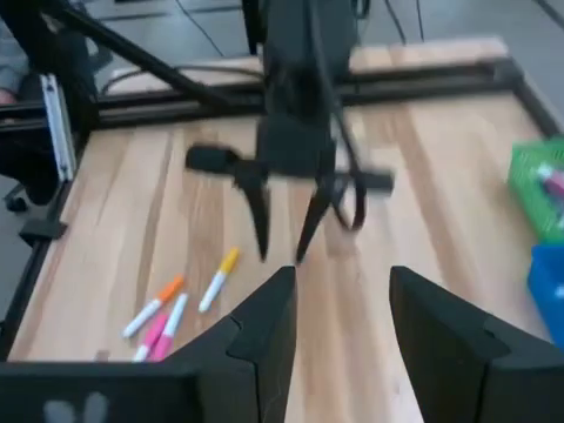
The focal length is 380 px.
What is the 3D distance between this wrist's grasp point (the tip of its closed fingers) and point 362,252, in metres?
0.373

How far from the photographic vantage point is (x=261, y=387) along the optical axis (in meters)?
0.062

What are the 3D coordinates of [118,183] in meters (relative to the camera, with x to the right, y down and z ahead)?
(-0.241, -0.041, 0.579)

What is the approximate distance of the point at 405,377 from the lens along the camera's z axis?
377 millimetres

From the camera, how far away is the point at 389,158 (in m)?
0.563

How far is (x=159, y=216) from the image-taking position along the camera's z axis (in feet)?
1.753

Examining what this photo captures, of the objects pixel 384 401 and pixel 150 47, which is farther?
pixel 150 47

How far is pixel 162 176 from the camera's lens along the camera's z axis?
58.0 cm

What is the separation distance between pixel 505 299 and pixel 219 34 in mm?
2476

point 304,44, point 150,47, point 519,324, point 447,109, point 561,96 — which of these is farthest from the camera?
point 150,47

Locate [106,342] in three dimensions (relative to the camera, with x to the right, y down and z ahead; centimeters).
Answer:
(-19.3, 14.5, 43.1)

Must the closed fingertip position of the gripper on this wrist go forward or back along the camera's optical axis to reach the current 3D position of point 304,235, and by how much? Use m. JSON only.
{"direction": "forward", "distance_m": 0.241}

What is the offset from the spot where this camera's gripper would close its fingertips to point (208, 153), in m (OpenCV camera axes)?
(-0.082, -0.071, 0.234)

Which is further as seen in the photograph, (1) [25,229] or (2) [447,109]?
(2) [447,109]

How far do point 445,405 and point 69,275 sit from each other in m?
0.514

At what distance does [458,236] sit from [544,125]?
0.264 metres

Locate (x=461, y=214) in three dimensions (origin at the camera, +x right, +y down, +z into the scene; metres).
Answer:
(0.237, 0.004, 0.489)

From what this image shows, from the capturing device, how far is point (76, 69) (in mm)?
599

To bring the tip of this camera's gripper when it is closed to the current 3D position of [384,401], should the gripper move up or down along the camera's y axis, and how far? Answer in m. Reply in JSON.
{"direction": "down", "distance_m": 0.167}

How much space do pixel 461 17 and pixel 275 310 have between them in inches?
116.39

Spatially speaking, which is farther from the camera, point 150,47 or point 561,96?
point 150,47

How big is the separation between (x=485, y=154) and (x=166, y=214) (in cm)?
47.1

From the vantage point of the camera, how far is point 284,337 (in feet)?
0.265

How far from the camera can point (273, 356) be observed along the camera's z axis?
0.227 feet

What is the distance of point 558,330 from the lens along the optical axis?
36.0cm

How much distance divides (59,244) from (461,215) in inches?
20.93

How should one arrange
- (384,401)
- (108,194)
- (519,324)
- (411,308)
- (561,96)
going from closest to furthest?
(411,308), (384,401), (519,324), (108,194), (561,96)
